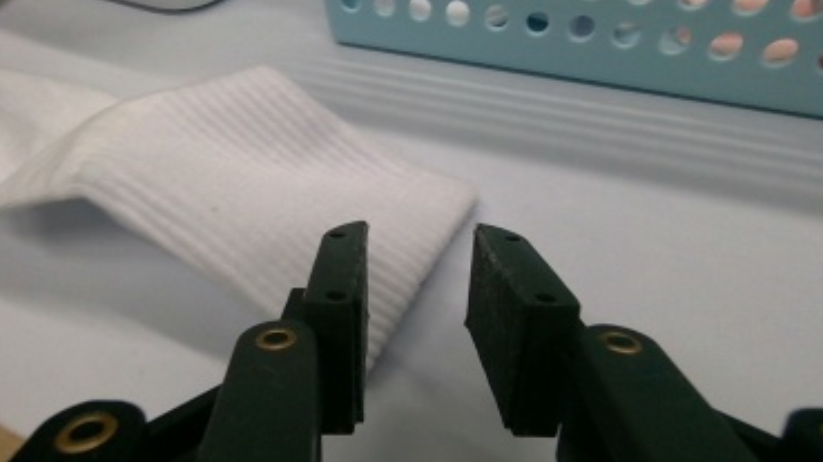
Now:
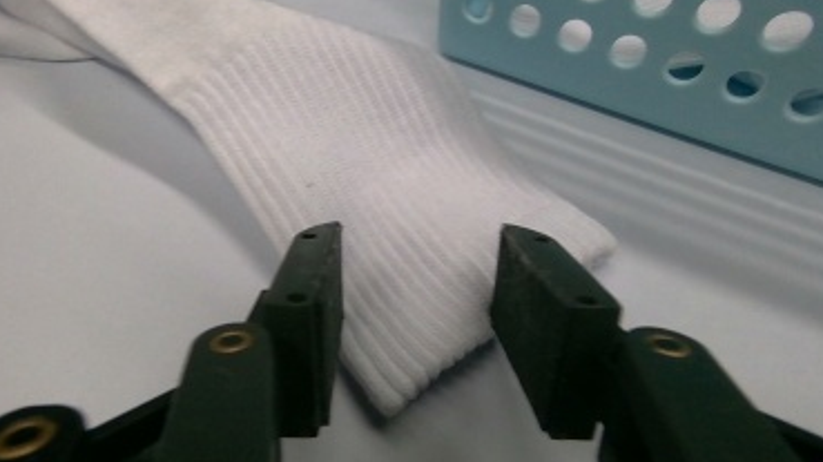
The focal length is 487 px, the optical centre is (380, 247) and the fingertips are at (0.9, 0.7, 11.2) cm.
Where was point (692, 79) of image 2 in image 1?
[545, 29]
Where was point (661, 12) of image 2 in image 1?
out of view
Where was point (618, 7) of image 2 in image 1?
out of view
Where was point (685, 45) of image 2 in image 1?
[532, 5]
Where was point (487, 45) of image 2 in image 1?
[377, 29]
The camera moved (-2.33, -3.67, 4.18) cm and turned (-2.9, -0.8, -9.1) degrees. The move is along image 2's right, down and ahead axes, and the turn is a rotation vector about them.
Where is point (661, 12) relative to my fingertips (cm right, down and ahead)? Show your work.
Same point in image 1: out of view, so can't triangulate
Depth ≈ 12.0 cm
Right of the camera = (x - centre x) × depth / focal length = (661 - 380) × 12.0 / 487 = 6.9 cm
Down from the camera = (y - centre y) × depth / focal length = (12 - 247) × 12.0 / 487 = -5.8 cm
Offset = (right, down, depth) - fingertips = (6.9, -5.8, 12.0) - (0.9, 0.7, 11.2) = (6.0, -6.5, 0.8) cm
Between the fingers? no
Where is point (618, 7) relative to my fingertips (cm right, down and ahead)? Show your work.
Same point in image 1: out of view, so can't triangulate
Depth ≈ 12.4 cm
Right of the camera = (x - centre x) × depth / focal length = (618 - 380) × 12.4 / 487 = 6.1 cm
Down from the camera = (y - centre y) × depth / focal length = (7 - 247) × 12.4 / 487 = -6.1 cm
Offset = (right, down, depth) - fingertips = (6.1, -6.1, 12.4) - (0.9, 0.7, 11.2) = (5.2, -6.8, 1.2) cm
Between the fingers? no
